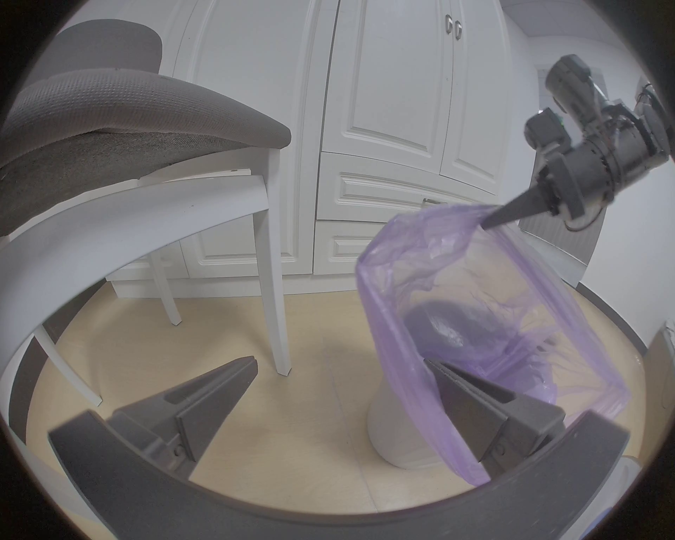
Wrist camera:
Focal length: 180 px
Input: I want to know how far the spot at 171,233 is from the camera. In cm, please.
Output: Around 8.6 centimetres.
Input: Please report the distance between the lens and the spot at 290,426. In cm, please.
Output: Around 27.0 centimetres.
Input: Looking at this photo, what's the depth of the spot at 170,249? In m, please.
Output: Around 0.424 metres.
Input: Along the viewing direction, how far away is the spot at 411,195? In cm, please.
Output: Around 52.8 centimetres.
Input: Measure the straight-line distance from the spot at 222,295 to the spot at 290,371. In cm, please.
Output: Around 36.6 centimetres.
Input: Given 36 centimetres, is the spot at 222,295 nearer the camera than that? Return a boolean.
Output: False
